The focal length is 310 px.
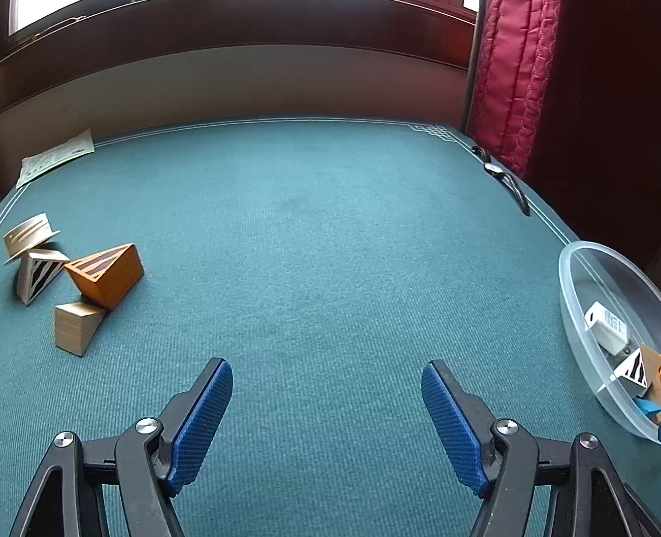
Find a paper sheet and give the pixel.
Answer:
(56, 161)

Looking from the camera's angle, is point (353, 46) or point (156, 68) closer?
point (156, 68)

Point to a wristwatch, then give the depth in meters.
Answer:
[502, 176], 0.390 meters

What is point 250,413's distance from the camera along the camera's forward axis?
0.477ft

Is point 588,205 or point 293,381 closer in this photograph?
point 293,381

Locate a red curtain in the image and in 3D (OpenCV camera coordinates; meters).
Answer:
[507, 52], at (0.290, -0.354, 0.356)

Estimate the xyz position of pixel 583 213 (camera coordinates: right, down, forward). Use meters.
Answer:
(0.525, -0.118, 0.485)

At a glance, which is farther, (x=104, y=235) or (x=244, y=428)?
(x=104, y=235)

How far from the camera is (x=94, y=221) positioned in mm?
239

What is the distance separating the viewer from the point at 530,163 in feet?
1.296

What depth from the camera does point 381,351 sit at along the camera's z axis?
18.2cm

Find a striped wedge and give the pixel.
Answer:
(38, 278)

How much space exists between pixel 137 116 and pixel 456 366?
58.9 cm

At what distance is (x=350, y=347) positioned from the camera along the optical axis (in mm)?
181

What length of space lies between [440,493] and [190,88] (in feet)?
1.973

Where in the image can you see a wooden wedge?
(73, 326)

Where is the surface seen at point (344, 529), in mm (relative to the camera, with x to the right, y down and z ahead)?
(7, 120, 107)

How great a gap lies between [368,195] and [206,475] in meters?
0.274

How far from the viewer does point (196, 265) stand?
214 mm

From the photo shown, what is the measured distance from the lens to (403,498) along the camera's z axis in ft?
0.392

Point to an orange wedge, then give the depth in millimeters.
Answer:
(109, 273), 165 millimeters

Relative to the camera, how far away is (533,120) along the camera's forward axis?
0.360 meters

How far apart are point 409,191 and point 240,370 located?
25.3cm
